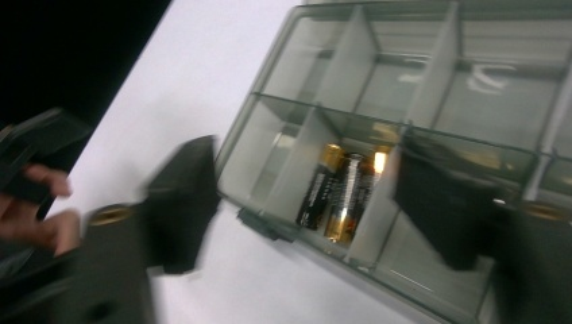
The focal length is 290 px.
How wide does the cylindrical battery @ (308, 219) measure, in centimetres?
1.2 cm
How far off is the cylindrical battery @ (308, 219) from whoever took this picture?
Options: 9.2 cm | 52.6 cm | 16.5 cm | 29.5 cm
16.5 cm
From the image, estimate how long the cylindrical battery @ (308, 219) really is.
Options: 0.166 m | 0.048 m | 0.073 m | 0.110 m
0.048 m
